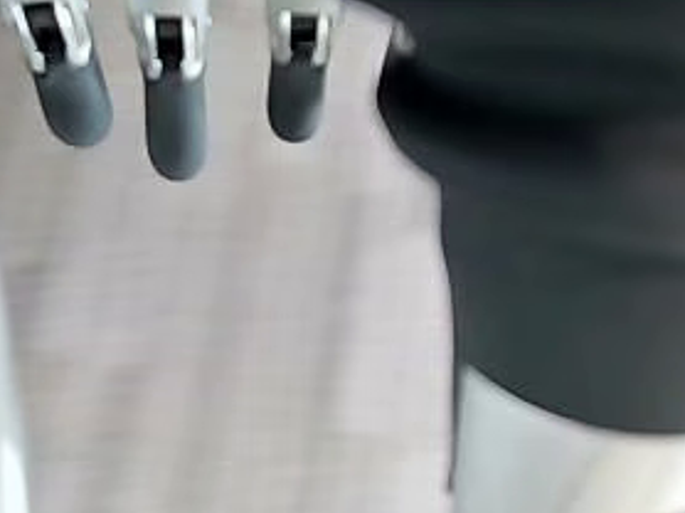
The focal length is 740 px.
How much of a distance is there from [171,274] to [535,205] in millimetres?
632

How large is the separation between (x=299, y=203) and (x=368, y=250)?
0.10 metres

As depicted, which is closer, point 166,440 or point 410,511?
point 166,440

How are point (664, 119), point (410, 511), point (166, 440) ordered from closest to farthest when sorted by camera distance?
point (664, 119)
point (166, 440)
point (410, 511)

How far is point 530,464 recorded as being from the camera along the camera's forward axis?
0.07 metres

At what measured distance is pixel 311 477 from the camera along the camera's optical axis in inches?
28.93

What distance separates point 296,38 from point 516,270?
0.11m

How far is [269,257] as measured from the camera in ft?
2.41

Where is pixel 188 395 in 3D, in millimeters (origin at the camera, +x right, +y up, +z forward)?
(-142, -128, 666)

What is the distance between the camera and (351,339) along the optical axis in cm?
78.4

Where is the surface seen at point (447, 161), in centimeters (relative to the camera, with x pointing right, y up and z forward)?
(0.9, 0.8, 6.6)

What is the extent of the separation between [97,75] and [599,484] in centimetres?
13.4

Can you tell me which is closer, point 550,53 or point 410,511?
point 550,53

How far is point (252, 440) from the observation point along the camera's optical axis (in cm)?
70.0

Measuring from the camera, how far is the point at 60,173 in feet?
2.04

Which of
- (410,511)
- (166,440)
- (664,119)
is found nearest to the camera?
(664,119)

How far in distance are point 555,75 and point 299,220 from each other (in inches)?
27.75

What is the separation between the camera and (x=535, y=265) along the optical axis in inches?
2.58

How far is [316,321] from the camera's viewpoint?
0.76 metres

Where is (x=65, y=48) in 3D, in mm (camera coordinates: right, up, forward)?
(-56, 42, 146)

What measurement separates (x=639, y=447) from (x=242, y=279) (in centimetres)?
65.6

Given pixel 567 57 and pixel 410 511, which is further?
pixel 410 511

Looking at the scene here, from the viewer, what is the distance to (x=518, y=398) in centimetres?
7.2
